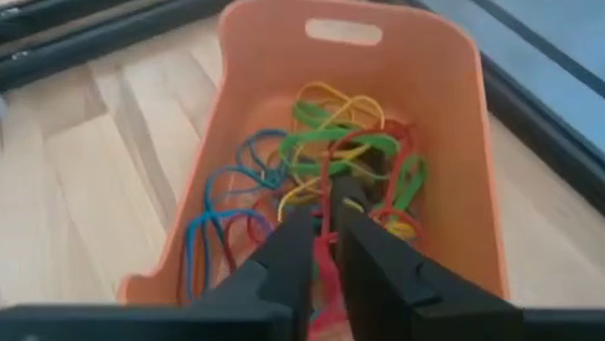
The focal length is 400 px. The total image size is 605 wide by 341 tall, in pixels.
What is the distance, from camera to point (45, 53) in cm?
28.8

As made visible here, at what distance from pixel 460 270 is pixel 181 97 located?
21.8 cm

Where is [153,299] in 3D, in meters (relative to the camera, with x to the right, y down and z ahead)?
(-0.063, 0.054, 0.167)

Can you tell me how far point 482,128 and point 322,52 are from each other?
117 mm

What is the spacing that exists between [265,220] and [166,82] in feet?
0.474

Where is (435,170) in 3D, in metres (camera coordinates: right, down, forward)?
(0.075, 0.000, 0.233)

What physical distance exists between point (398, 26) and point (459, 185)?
0.338 feet

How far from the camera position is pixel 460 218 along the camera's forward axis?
193 millimetres

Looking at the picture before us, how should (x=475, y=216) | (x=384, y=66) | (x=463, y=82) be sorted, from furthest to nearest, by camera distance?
(x=384, y=66)
(x=463, y=82)
(x=475, y=216)

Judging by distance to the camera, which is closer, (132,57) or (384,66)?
(384,66)

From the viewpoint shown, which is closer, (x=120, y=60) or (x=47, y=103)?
(x=47, y=103)

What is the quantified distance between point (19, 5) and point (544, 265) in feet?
1.361

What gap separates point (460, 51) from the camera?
225 mm

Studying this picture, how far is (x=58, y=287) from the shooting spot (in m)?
0.219

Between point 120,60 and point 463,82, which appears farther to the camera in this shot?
point 120,60

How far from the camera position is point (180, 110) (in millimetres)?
287

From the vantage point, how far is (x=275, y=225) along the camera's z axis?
23.4cm

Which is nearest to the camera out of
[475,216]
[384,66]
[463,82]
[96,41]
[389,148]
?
[475,216]

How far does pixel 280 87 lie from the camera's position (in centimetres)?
28.7

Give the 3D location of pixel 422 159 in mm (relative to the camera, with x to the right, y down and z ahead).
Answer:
(73, -7, 250)

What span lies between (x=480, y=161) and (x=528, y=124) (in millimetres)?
123

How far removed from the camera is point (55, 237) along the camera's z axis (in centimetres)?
23.3

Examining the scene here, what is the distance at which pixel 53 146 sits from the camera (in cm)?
26.6
